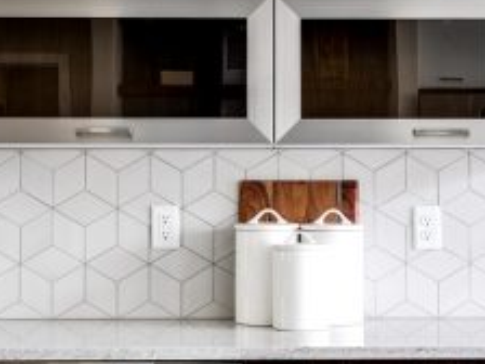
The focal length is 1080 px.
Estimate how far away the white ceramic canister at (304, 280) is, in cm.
263.3
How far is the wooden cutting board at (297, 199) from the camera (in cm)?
296.9
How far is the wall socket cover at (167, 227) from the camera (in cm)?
297.1
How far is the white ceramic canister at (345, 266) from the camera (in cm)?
273.6
